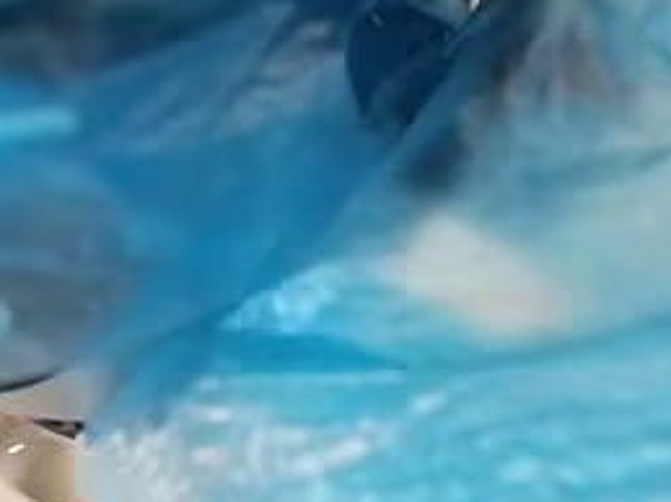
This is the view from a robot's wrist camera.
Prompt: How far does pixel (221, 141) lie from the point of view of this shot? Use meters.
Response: 0.112 m

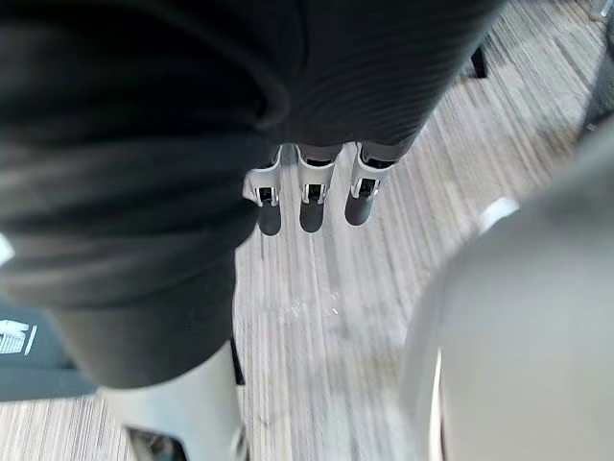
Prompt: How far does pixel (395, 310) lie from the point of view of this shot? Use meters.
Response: 0.574 m

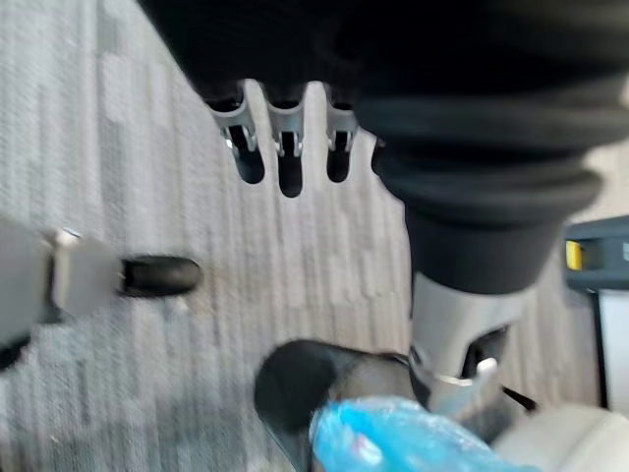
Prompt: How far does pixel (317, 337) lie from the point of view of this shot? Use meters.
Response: 0.608 m

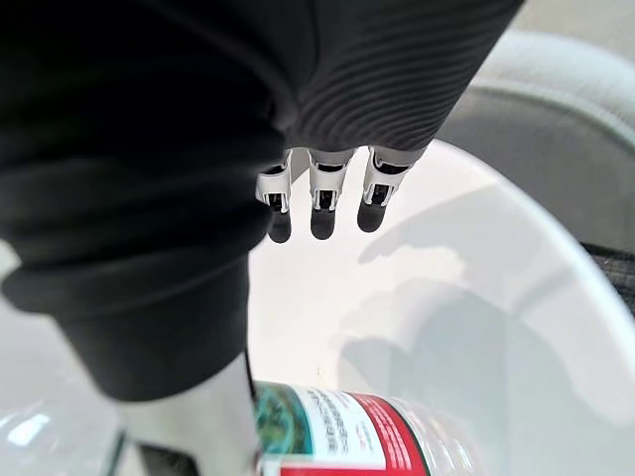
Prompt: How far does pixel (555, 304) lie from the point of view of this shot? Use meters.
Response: 0.142 m

